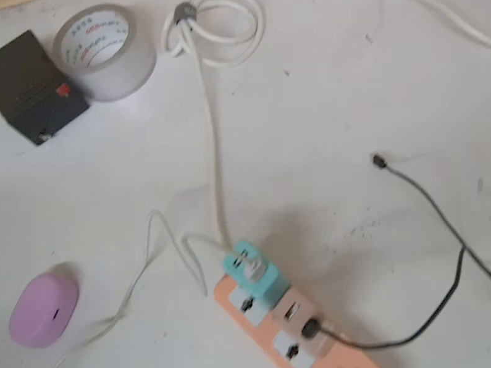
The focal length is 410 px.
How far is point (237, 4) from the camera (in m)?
0.524
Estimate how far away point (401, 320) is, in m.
0.342
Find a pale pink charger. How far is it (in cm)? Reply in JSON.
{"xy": [43, 310], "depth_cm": 37.1}
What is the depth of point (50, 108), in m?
0.449
